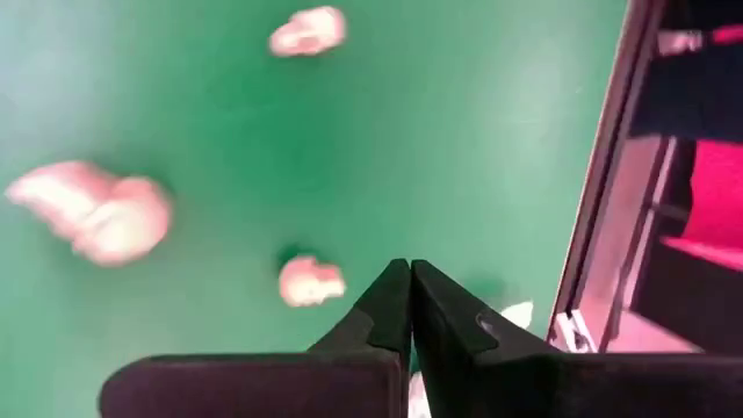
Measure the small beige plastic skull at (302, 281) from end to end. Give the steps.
Real size: about 2.3 cm
Edges: (280, 281), (343, 281)
Size in the image = 343 - 280 = 63 px
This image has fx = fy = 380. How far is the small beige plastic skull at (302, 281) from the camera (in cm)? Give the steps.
Distance from the camera = focal length * real size / size in the image = 380 * 2.3 / 63 = 13.9 cm
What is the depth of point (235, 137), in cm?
11.6
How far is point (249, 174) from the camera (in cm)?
12.1
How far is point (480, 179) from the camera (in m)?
0.169
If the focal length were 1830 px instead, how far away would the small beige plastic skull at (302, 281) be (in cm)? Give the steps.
Distance from the camera = focal length * real size / size in the image = 1830 * 2.3 / 63 = 66.8 cm
